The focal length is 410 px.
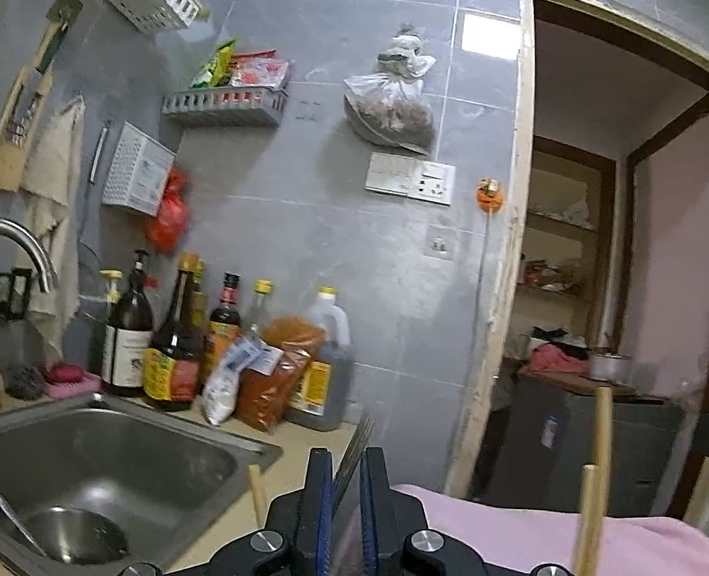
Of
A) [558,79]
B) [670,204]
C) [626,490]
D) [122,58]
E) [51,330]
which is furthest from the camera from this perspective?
[558,79]

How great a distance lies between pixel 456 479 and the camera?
76.2cm

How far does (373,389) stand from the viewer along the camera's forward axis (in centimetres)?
78.9

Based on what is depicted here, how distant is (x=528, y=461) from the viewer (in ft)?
4.04

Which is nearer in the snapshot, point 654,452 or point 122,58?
point 122,58

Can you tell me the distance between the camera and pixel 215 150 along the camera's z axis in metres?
0.88

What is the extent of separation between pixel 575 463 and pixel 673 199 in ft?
4.00

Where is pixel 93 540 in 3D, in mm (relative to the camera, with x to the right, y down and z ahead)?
(-339, 310, 376)

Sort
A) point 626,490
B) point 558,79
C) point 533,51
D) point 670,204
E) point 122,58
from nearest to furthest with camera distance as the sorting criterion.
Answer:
point 122,58
point 533,51
point 626,490
point 670,204
point 558,79

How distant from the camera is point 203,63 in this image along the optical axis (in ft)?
2.90

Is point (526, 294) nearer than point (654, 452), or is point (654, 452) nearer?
point (654, 452)

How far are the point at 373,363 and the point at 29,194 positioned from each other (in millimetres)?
696

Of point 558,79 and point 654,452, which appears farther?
point 558,79

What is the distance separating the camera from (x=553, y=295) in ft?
6.69

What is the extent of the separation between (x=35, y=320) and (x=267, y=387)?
0.41 metres

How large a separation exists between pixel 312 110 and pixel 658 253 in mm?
1572

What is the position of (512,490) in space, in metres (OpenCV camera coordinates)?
(0.589, 0.717, 1.296)

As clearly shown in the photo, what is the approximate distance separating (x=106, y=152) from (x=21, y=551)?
2.256ft

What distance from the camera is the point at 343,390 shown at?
2.459ft

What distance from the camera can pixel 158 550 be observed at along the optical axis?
0.849 ft

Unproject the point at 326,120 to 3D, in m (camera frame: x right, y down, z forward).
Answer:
(-0.056, -0.368, 0.847)

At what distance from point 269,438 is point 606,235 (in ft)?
6.73

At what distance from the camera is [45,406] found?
1.568 ft
